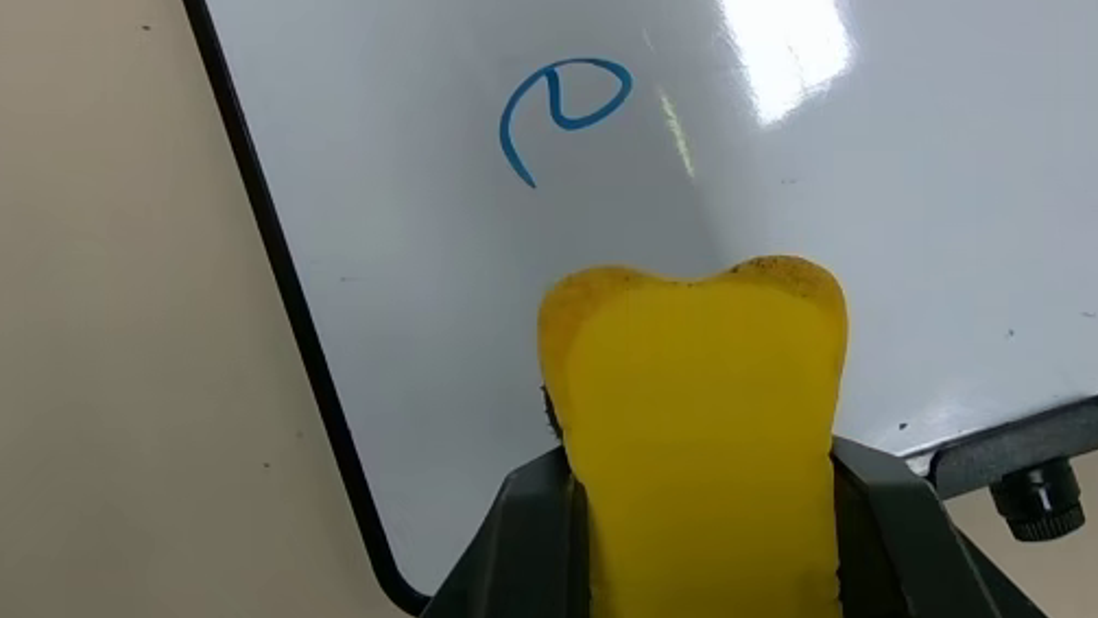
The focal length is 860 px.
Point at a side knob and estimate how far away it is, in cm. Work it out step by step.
Position in the image: (1044, 503)
Opposite edges: (1003, 516), (1079, 491)
Apparent size = sqrt((1079 - 1003)^2 + (516 - 491)^2) = 80 px
Physical size: about 1.4 cm
Distance from the camera = focal length * physical size / apparent size = 860 * 1.4 / 80 = 15.1 cm
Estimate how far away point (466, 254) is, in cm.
17.1
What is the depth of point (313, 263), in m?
0.175
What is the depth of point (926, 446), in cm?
16.2
